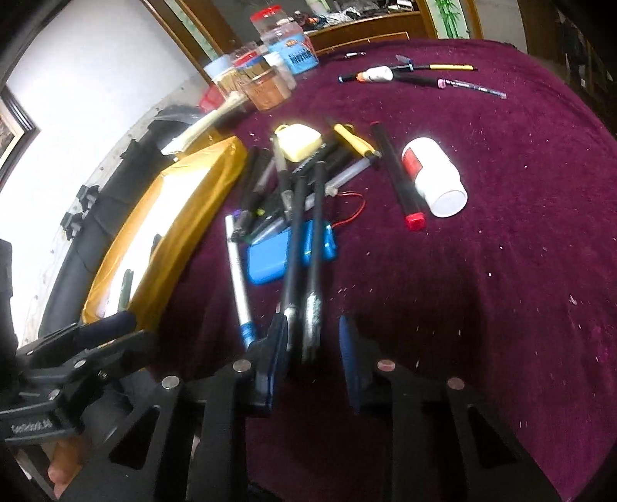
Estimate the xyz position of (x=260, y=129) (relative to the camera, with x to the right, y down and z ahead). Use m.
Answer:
(-0.084, -0.227, 0.360)

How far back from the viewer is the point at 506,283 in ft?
0.337

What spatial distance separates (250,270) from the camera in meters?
0.170

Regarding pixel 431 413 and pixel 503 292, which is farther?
pixel 503 292

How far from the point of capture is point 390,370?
0.241ft

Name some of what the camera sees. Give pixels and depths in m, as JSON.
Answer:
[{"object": "red cap", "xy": [416, 222], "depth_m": 0.140}, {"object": "red label", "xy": [413, 162], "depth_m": 0.143}, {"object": "blue box", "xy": [269, 258], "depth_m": 0.167}]

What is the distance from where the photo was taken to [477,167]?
0.148 metres

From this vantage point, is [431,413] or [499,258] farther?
[499,258]

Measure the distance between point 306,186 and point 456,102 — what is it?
0.228m

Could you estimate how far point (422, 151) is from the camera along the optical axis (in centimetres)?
13.8

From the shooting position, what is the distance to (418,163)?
0.138 metres

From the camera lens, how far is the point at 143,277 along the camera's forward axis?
0.187 meters

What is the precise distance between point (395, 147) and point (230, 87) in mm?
442

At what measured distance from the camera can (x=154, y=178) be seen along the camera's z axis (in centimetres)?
106.2

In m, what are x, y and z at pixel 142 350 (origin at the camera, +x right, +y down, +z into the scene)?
(-0.088, 0.047, 0.096)

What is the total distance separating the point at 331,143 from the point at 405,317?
181 millimetres

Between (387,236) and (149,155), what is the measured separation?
145.4 cm

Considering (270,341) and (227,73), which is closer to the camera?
(270,341)
